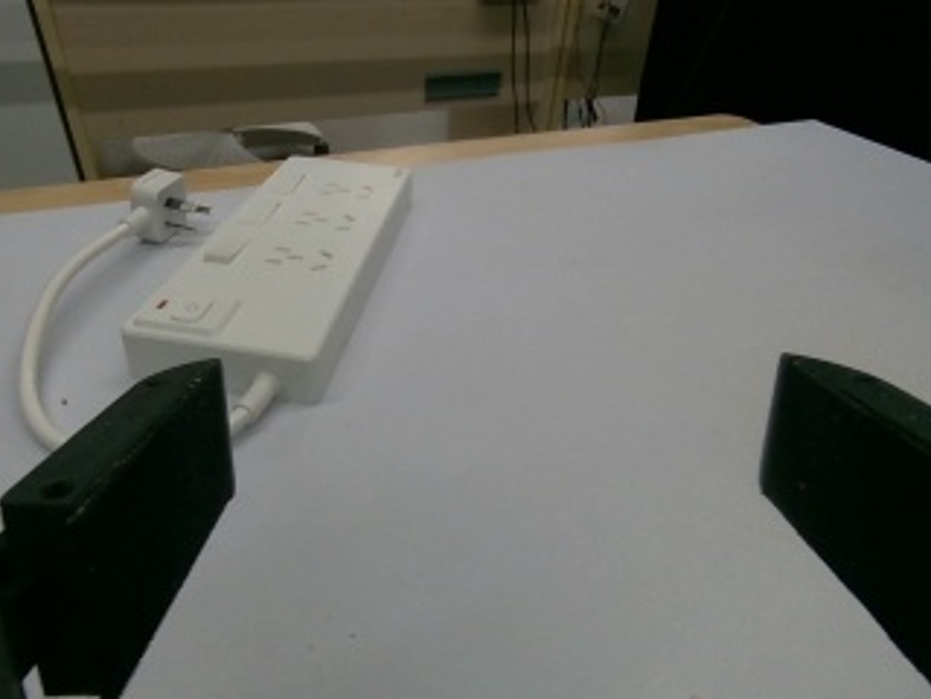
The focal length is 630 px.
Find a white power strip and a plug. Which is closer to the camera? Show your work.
White power strip: at (274, 278), depth ≈ 30.4 cm
Plug: at (161, 205), depth ≈ 36.2 cm
Compare the depths: 30.4 < 36.2
Answer: white power strip
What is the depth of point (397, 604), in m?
0.199
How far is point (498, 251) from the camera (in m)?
0.391
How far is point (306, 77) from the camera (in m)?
1.441
